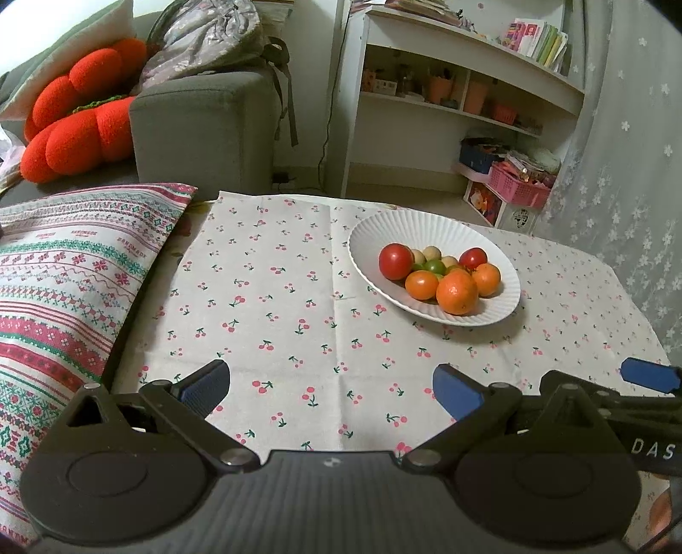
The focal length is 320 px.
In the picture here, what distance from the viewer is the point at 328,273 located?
376 mm

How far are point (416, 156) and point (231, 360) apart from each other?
138.5 centimetres

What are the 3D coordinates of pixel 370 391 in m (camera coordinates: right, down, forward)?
(0.034, 0.086, 0.265)

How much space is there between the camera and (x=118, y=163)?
0.46m

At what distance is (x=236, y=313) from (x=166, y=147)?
12.02 inches

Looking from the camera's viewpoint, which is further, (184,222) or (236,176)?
(236,176)

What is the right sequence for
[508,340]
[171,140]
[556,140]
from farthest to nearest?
[556,140] > [171,140] > [508,340]

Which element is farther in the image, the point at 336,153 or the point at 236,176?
the point at 336,153

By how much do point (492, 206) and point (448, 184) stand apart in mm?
298

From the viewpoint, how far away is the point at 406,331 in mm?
321

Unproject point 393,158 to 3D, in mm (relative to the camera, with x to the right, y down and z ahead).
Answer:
(289, -615, 1359)

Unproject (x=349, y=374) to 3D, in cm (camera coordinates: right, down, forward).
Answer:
(1.7, 7.4, 27.6)

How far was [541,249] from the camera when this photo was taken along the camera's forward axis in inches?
19.40

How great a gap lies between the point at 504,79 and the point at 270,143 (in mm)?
798

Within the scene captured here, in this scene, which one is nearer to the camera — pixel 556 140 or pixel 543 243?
pixel 543 243

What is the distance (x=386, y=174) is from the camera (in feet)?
4.60

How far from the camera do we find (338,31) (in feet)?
2.91

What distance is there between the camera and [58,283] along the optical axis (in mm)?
217

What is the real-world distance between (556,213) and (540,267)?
0.83 metres

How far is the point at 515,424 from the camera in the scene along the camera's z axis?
0.257 feet

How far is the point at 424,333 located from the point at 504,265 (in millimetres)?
151

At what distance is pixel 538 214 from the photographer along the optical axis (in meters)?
1.18

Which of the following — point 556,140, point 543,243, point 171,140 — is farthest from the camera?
point 556,140
